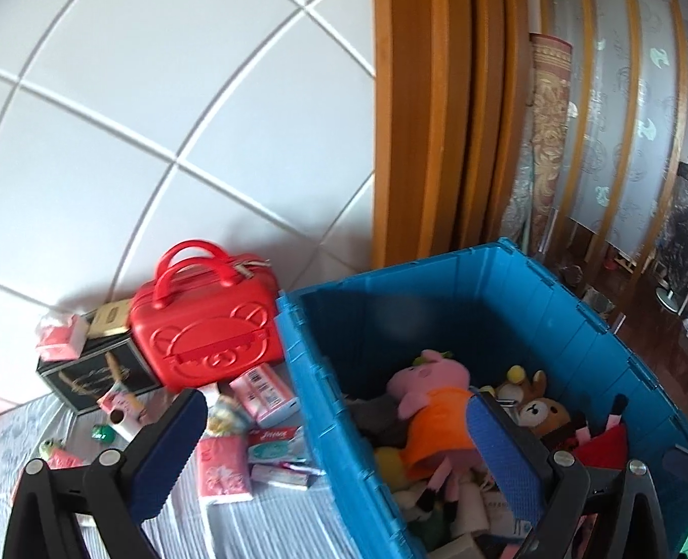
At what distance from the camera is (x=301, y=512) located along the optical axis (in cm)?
41.0

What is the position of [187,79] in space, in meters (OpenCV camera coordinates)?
(-0.290, -0.388, 0.446)

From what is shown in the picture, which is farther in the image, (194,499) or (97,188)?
(97,188)

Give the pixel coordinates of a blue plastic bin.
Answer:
[562, 284]

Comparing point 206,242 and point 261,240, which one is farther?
point 261,240

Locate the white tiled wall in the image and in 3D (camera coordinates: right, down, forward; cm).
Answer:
(132,112), at (-38.9, -32.4, 42.1)

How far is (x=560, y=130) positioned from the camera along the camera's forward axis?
2.650ft

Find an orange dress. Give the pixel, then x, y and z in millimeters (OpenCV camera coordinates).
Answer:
[436, 415], at (109, 158, 328)

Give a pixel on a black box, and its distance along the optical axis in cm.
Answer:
[91, 375], 48.1 cm

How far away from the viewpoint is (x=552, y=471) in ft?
0.196

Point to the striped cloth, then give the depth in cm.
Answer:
(253, 557), 33.3 cm

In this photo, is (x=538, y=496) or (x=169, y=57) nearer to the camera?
(x=538, y=496)

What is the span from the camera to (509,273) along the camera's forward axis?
496 millimetres

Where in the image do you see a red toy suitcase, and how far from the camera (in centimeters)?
(205, 329), 51.8 centimeters

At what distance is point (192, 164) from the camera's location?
21.47 inches

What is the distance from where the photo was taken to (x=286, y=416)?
1.805 feet

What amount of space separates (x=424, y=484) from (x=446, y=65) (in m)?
0.755

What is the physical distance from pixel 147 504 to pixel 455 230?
0.931m

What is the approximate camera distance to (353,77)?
612 mm

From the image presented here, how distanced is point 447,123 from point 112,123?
2.287 feet

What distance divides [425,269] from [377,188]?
0.334 m

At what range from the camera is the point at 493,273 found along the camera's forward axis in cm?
52.6

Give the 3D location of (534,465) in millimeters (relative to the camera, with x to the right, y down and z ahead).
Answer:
(54, 50, 63)
